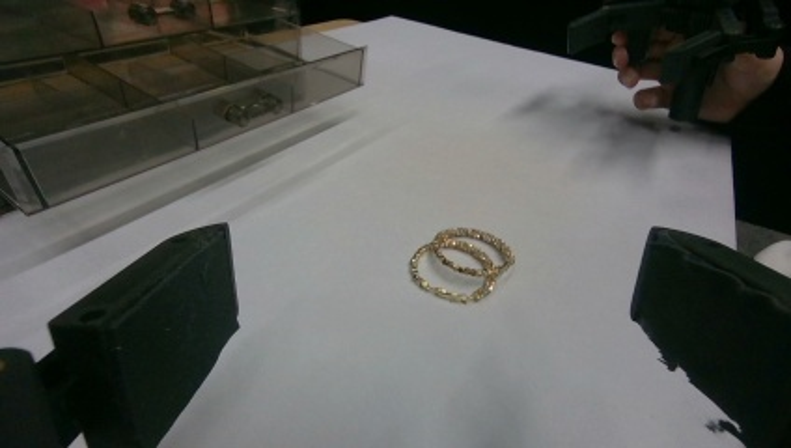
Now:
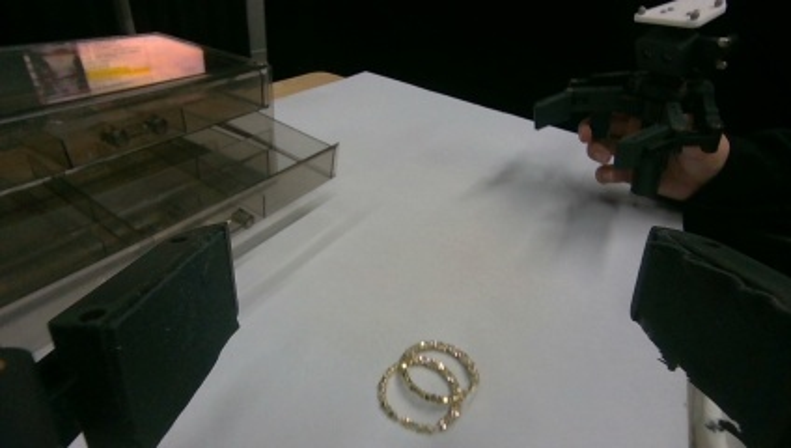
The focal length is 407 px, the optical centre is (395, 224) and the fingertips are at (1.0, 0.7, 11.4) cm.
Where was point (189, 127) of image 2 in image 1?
[215, 21]
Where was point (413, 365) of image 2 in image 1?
[445, 247]
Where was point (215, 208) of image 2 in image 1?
[241, 85]
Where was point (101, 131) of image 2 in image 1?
[129, 3]
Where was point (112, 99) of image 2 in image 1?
out of view
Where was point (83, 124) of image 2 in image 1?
out of view
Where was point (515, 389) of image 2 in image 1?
[553, 271]
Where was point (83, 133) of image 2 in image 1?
[110, 4]
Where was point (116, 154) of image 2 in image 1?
[140, 41]
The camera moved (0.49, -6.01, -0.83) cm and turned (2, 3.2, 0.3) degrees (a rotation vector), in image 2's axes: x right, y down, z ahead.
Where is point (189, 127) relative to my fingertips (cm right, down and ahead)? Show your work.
In image 1: (215, 21)
Lens distortion: small
Without the rotation = (215, 21) rotated by (-2, -3.2, -0.3) degrees = (189, 34)
Disparity in y = 34 - 127 = -93 px
Pixels from centre = 34 - 224 = -190 px
Depth = (focal length × move down - pixels from centre × move ahead) / disparity = (407 × (-6.01) - (-190) × (-0.83)) / (-93) = (-2446.07 - 157.7) / (-93) = -2603.77 / (-93) = 28.0 cm
Right of the camera ≈ -14.3 cm
Down from the camera ≈ -6.7 cm
From the fingertips = (right, down, depth) - fingertips = (-14.3, -6.7, 28.0) - (1.0, 0.7, 11.4) = (-15.3, -7.4, 16.6) cm
Between the fingers? no
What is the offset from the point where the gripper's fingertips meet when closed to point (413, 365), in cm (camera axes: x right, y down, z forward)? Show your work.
In image 1: (445, 247)
Lens distortion: small
Without the rotation = (445, 247) rotated by (-2, -3.2, -0.3) degrees = (422, 261)
Disparity in y = 261 - 365 = -104 px
Pixels from centre = 261 - 224 = 37 px
Depth = (focal length × move down - pixels from centre × move ahead) / disparity = (407 × (-6.01) - 37 × (-0.83)) / (-104) = (-2446.07 - (-30.71)) / (-104) = -2415.36 / (-104) = 23.2 cm
Right of the camera = (x - centre x) × depth / focal length = (413 - 395) × 23.2 / 407 = 1.0 cm
Down from the camera = (y - centre y) × depth / focal length = (365 - 224) × 23.2 / 407 = 8.0 cm
From the fingertips = (right, down, depth) - fingertips = (1.0, 8.0, 23.2) - (1.0, 0.7, 11.4) = (0.0, 7.3, 11.8) cm
Between the fingers? no
